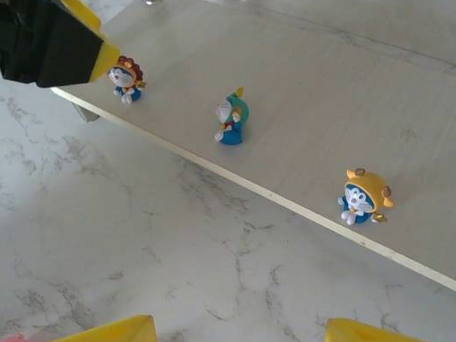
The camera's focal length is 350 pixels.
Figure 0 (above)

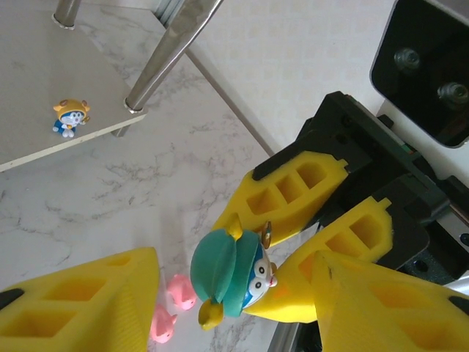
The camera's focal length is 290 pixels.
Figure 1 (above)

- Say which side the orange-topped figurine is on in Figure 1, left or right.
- left
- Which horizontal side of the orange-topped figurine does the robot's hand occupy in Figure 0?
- left
